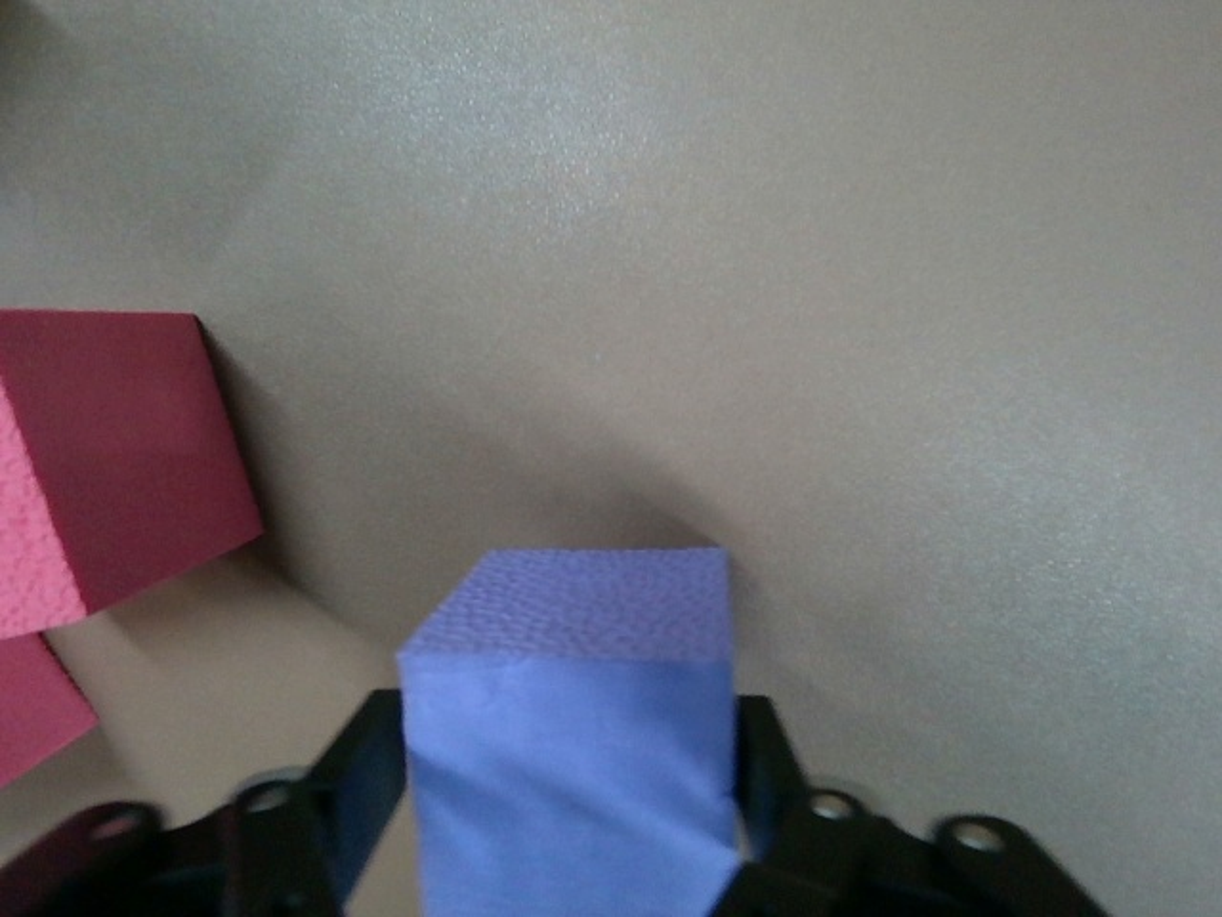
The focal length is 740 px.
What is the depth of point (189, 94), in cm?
17.5
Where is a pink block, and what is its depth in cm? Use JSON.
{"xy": [125, 491], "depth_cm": 15.4}
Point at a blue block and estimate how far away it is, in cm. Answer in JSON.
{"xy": [569, 679], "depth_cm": 12.4}
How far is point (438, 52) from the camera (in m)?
0.167
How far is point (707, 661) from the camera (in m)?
0.122
